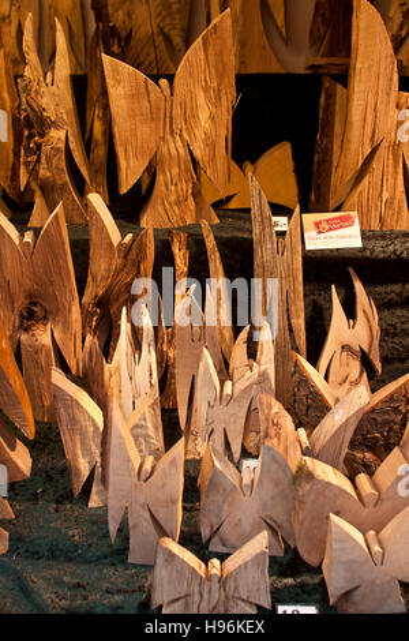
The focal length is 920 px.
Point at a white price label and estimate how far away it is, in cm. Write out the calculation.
Pixel: (297, 610)
Edge pixels: (277, 608), (318, 611)
Size in pixels = √((318 − 277)² + (611 − 608)²) = 41 px
Real size ≈ 4.1 cm
Distance = focal length × real size / size in pixels = 920 × 4.1 / 41 = 92.0 cm
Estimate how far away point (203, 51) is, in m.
1.142
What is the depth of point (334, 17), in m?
1.337
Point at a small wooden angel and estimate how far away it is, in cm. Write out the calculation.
Pixel: (211, 580)
Edge pixels: (153, 583), (267, 577)
Size in pixels = √((267 − 153)² + (583 − 577)²) = 114 px
Real size ≈ 11.0 cm
Distance = focal length × real size / size in pixels = 920 × 11.0 / 114 = 88.8 cm
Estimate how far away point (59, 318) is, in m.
1.141
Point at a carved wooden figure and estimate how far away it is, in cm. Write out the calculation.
Pixel: (285, 285)
Edge pixels: (250, 176), (288, 405)
Size in pixels = √((288 − 250)² + (405 − 176)²) = 232 px
Real size ≈ 29.7 cm
Distance = focal length × real size / size in pixels = 920 × 29.7 / 232 = 117.8 cm
